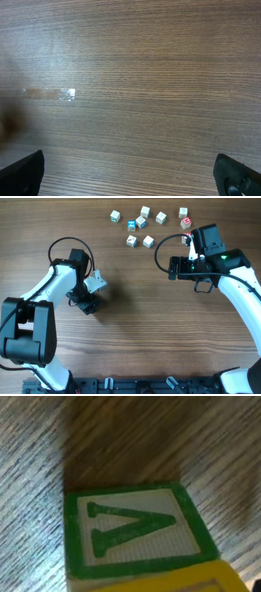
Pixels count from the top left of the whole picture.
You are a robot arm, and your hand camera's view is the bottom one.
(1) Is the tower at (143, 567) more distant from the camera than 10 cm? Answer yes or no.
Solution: No.
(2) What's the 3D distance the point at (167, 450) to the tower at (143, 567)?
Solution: 3.2 cm.
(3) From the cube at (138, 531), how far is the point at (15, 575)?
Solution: 4.5 cm.
